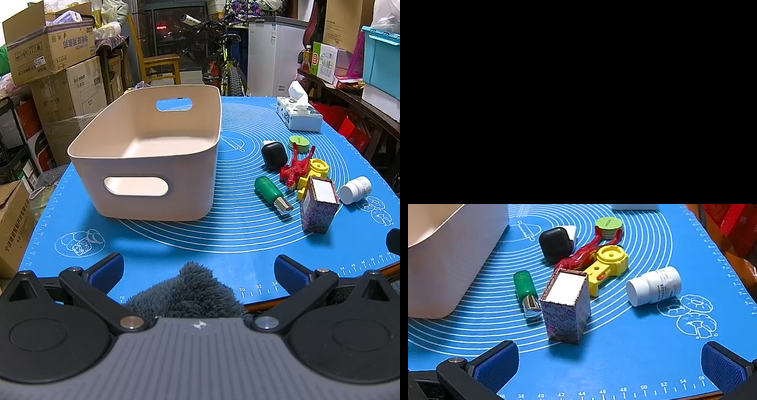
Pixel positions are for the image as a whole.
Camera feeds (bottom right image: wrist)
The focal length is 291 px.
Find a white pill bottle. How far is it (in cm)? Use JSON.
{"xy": [653, 286], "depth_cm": 33.7}
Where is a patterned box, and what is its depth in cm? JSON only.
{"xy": [566, 307], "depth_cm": 27.6}
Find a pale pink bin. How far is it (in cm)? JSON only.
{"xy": [423, 253], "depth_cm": 26.3}
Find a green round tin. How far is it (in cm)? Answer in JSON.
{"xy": [609, 227], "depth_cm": 47.3}
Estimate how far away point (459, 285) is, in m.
0.34
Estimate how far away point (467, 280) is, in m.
0.36
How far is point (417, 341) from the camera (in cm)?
29.7
